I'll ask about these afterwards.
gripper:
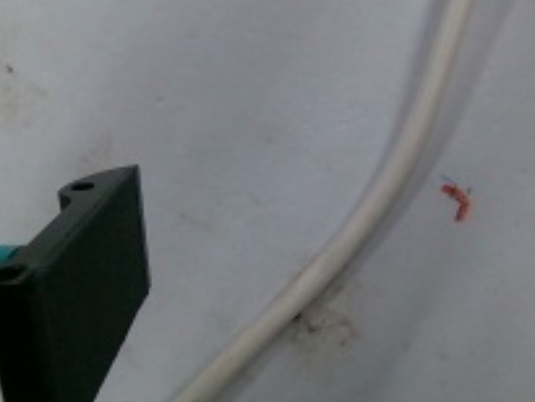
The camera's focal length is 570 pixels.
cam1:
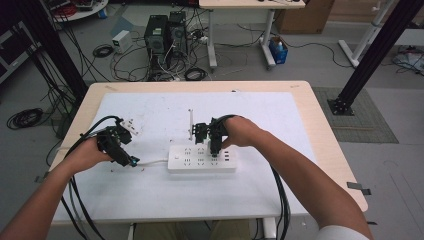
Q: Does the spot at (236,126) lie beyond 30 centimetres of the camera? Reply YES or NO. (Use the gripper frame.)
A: NO
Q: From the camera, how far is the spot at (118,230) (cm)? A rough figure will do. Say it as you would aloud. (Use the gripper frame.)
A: ten centimetres
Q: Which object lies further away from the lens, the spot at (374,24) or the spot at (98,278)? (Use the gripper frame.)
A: the spot at (374,24)
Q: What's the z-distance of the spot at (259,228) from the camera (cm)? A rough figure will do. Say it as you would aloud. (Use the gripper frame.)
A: seventeen centimetres
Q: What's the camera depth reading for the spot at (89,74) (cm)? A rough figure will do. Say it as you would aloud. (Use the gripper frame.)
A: eighteen centimetres
